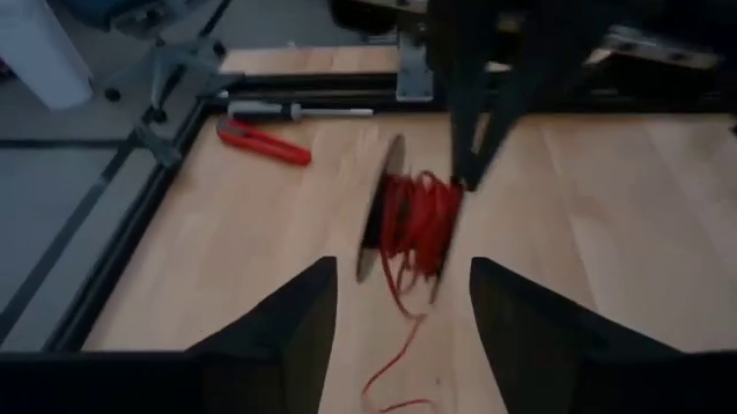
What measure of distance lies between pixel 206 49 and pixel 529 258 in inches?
88.96

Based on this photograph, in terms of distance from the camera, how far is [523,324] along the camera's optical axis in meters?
0.075

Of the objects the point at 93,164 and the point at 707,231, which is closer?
the point at 707,231

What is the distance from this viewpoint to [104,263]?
1.259 feet

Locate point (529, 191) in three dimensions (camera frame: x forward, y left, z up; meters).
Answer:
(0.423, -0.183, 0.018)

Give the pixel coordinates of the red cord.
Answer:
[418, 220]

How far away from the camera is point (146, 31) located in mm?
1690

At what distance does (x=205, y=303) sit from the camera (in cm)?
36.6

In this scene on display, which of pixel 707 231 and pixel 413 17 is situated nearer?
pixel 413 17

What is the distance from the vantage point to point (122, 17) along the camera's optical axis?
5.168 feet

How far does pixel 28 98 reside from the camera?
2089mm

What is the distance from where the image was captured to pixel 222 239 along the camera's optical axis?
1.352ft

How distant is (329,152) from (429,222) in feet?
1.161

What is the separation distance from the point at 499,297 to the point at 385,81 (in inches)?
19.98

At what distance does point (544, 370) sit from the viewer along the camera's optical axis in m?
0.069

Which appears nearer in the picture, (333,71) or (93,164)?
(333,71)

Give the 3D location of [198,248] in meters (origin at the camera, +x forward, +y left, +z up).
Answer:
(0.408, 0.185, -0.045)

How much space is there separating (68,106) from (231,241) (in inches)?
88.61
